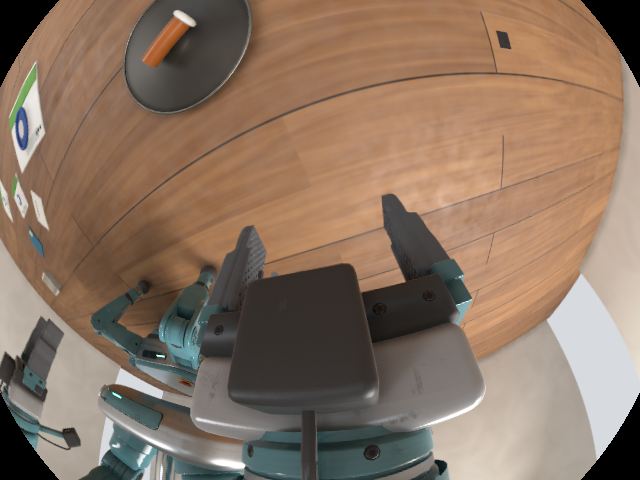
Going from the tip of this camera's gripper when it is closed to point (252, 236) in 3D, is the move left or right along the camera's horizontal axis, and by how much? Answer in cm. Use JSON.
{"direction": "left", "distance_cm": 4.8}

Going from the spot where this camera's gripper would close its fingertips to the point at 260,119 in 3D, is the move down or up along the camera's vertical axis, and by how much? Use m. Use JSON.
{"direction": "up", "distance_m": 0.187}

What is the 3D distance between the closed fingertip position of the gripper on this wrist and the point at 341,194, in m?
0.25

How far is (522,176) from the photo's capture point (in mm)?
361

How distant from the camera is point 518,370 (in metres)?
1.09

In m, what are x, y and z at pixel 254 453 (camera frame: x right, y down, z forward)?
(-0.017, 0.055, 0.033)

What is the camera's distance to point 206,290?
0.40 metres

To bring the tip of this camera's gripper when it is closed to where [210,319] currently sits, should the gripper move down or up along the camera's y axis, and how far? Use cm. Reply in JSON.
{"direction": "down", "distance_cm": 4.4}

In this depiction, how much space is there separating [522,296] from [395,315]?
4.229 ft

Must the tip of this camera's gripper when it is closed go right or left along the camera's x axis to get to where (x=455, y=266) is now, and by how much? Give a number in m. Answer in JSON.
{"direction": "right", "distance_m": 0.059}

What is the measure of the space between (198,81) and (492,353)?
8.341 feet

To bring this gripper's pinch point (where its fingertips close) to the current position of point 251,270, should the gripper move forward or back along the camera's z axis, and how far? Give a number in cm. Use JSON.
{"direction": "back", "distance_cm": 2.4}

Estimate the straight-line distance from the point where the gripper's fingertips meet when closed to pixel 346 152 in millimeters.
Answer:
239

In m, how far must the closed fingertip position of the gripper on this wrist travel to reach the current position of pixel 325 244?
0.31

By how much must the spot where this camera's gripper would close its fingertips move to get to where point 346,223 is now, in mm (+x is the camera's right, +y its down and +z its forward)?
(54, -23, 277)

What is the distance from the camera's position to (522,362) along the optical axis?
111.5 centimetres

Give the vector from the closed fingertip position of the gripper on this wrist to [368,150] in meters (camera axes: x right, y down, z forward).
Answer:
(0.085, -0.145, 0.186)

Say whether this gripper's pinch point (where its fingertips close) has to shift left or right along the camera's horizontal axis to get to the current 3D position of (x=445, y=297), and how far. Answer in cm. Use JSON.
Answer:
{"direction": "right", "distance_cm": 4.2}

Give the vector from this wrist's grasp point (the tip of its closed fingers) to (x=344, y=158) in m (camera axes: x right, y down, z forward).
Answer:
(0.043, -0.131, 0.195)

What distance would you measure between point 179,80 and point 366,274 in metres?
0.58
